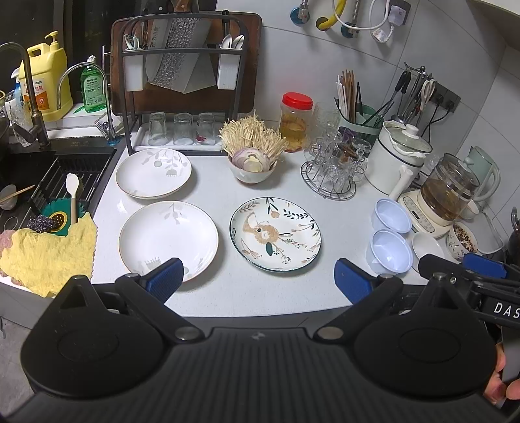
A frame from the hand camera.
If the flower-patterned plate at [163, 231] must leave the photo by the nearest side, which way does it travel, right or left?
left

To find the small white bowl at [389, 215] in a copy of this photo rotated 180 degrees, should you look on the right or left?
left

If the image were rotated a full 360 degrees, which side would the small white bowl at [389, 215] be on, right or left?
right

